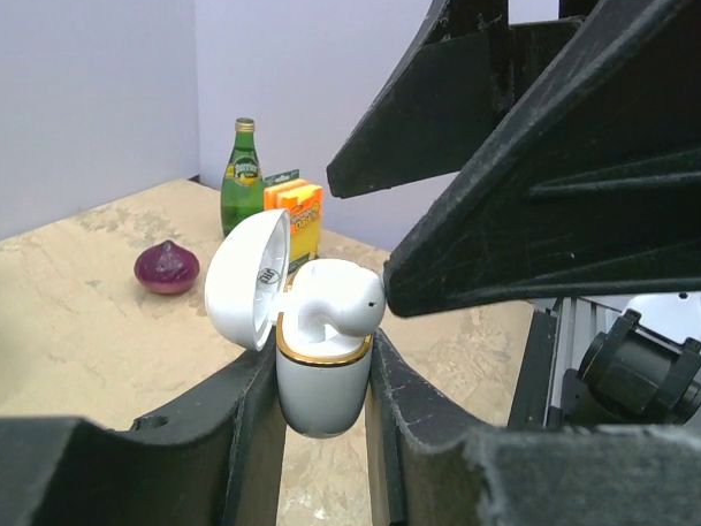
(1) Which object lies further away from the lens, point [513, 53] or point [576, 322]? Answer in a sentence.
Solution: Point [576, 322] is farther.
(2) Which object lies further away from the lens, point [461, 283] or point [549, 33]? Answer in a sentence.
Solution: Point [549, 33] is farther.
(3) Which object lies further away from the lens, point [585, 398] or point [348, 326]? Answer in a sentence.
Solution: Point [585, 398] is farther.
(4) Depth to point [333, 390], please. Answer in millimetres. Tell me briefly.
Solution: 98 mm from the camera.
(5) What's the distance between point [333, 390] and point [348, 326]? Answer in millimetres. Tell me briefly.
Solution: Close to 15 mm.
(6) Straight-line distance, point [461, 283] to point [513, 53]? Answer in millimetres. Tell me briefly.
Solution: Approximately 116 mm.
